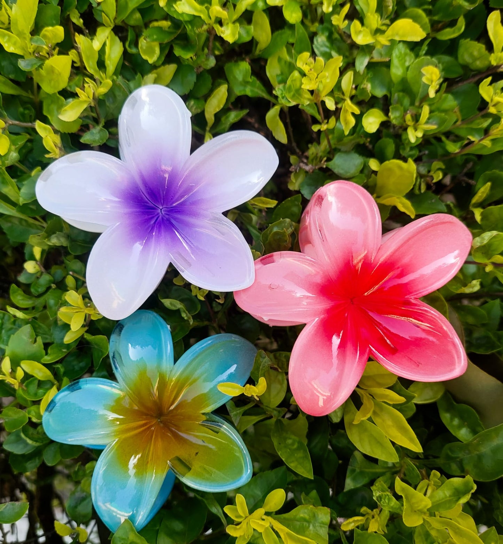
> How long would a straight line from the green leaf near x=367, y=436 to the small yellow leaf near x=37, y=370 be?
12.1 centimetres
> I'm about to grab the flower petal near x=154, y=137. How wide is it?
My estimate is 2.4 centimetres.
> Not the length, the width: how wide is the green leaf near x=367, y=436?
1.0 centimetres
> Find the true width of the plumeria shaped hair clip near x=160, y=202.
I'd put it at 7.0 centimetres.
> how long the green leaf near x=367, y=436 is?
close to 2.7 centimetres
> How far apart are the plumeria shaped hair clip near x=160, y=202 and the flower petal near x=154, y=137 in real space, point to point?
approx 2.2 centimetres
